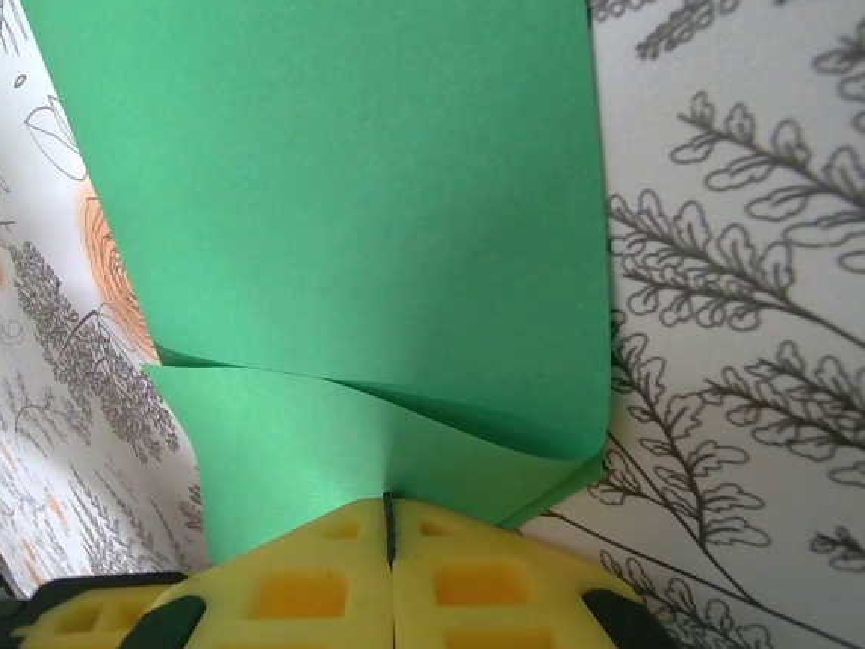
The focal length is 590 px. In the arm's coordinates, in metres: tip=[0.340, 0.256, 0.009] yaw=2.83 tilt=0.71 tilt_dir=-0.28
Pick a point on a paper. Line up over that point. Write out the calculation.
Paper: at (322, 164)
Where the gripper would land: (395, 521)
Offset right in the image ≈ -0.009 m
Offset up in the image ≈ 0.057 m
Image right, in the arm's axes = (cos(yaw), sin(yaw)) = (cos(2.83), sin(2.83)) = (-0.952, 0.307)
Image up, in the arm's axes = (-sin(yaw), cos(yaw)) = (-0.307, -0.952)
Move = offset right * image right + offset up * image up = -0.009 * (-0.952, 0.307) + 0.057 * (-0.307, -0.952) = (-0.009, -0.057) m
Goal = tip + move = (0.340, 0.256) + (-0.009, -0.057) = (0.331, 0.199) m
Distance to move = sqrt((-0.009)^2 + (-0.057)^2) = 0.058 m
Lined up before the move (within 0.02 m)? 0.058 >= 0.02, so no
